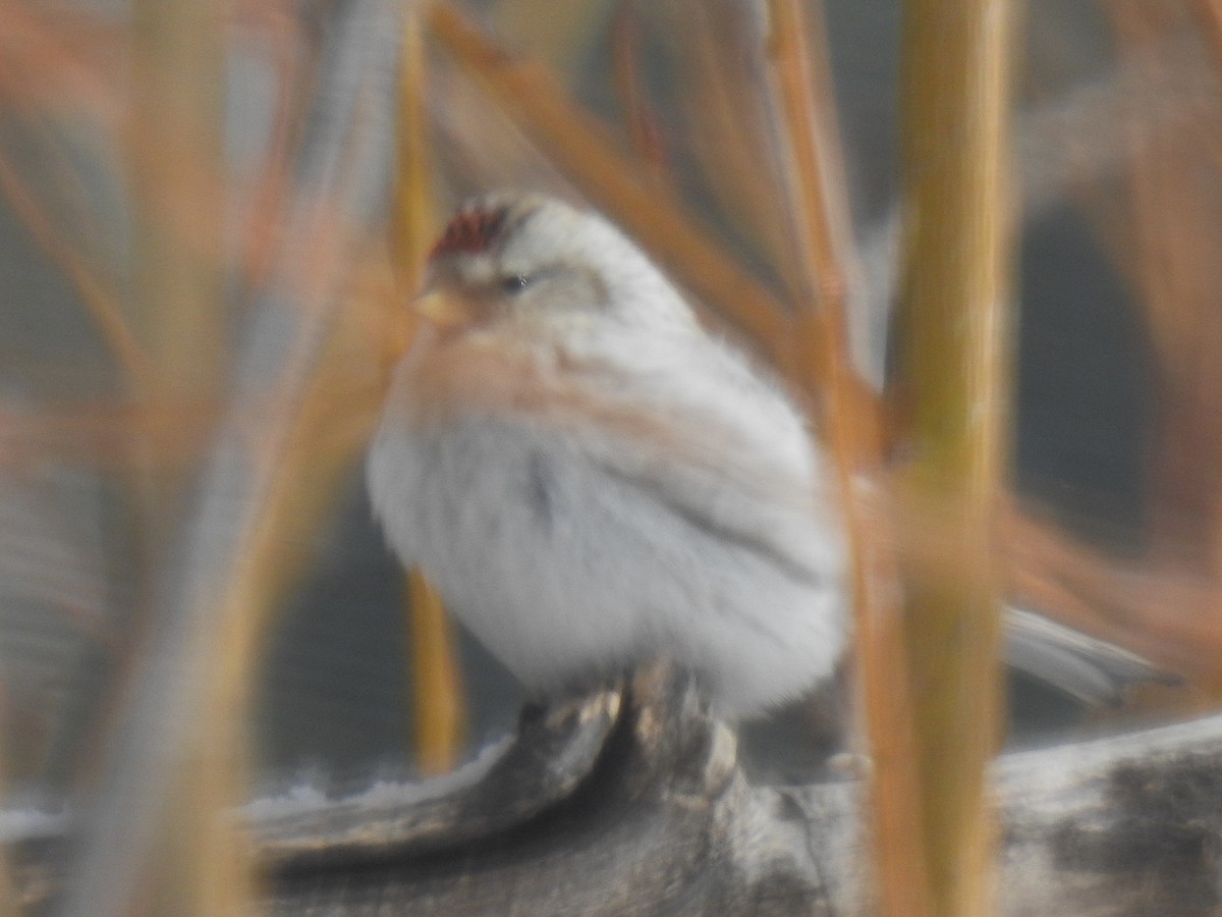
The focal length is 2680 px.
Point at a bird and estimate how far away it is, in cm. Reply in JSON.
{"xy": [623, 479], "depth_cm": 38.1}
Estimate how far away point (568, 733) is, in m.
0.352
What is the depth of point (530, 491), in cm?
38.2
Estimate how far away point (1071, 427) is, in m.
0.542
